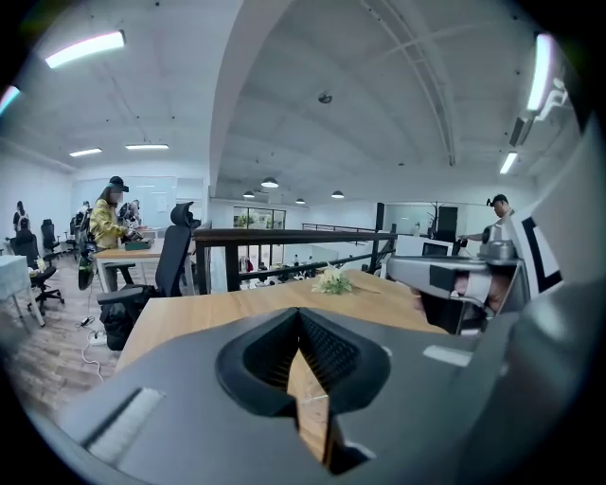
[INFO] the spot at <257, 148> depth (from camera): 410 centimetres
[INFO] Euclidean distance the spot at <232, 137> to the spot at <369, 124>: 377 centimetres
[INFO] the spot at <255, 152> to the spot at <257, 148> dist: 33 centimetres
